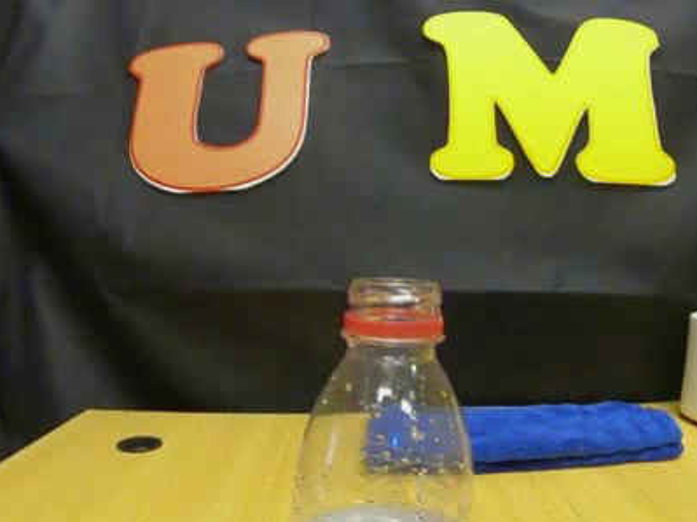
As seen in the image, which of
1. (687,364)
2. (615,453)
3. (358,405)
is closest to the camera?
(358,405)

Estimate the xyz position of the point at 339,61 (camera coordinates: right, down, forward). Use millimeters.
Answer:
(-14, -320, 742)

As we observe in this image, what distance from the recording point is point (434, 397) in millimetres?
148

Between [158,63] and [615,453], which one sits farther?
[158,63]

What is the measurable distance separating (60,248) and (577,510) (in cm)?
74.5

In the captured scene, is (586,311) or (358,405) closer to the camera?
(358,405)

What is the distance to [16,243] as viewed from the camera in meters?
0.74

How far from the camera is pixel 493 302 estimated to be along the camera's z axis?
2.230 ft

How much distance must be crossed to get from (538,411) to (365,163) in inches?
16.03

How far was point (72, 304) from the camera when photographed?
74.4 centimetres

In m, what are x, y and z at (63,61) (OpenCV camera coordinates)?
(-0.445, -0.381, 0.761)

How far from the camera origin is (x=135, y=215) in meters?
0.73

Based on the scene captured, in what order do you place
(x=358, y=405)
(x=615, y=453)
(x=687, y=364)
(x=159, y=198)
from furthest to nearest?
(x=159, y=198) → (x=687, y=364) → (x=615, y=453) → (x=358, y=405)

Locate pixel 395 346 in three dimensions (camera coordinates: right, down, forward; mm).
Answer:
(13, 26, 150)

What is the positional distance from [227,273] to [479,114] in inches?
15.93

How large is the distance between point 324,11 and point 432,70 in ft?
0.65

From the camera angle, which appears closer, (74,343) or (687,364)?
(687,364)

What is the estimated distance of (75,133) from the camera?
2.454ft

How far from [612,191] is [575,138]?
0.309ft

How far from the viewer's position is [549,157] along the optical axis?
700mm

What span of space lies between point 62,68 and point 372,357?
0.85m

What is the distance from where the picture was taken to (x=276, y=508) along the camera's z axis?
15.86 inches

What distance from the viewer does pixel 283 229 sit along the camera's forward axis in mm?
716
